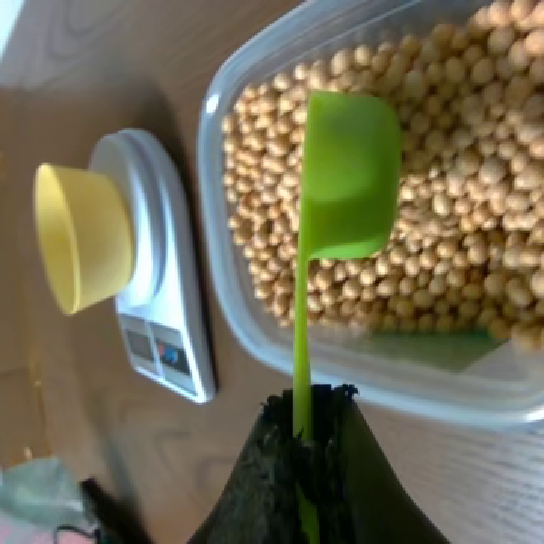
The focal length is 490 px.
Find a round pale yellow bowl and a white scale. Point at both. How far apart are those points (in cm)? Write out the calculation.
Round pale yellow bowl: at (85, 239), depth ≈ 34.1 cm
White scale: at (159, 299), depth ≈ 39.2 cm
Difference across the image ≈ 5.9 cm
Depth difference = 39.2 − 34.1 = 5.1 cm
Distance = √(difference across the image² + depth difference²) = √(5.9² + 5.1²) = 7.8 cm
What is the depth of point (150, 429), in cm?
53.0
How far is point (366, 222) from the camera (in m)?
0.12
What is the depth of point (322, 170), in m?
0.12
